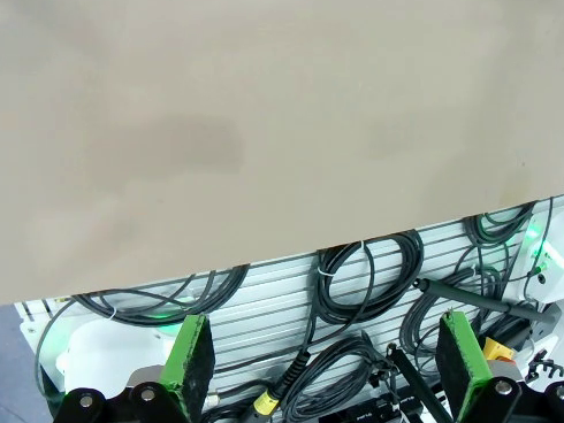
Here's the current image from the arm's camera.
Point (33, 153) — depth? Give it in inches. The z-distance from the camera to point (33, 153) is 9.3 inches.
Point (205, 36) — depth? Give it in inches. The z-distance from the camera to point (205, 36) is 9.3 inches.
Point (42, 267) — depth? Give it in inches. The z-distance from the camera to point (42, 267) is 10.9 inches.
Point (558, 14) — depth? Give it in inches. The z-distance from the camera to point (558, 14) is 11.9 inches.
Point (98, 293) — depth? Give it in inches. The z-distance from the camera to point (98, 293) is 18.1 inches.
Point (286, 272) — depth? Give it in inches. The z-distance from the camera to point (286, 272) is 21.6 inches.
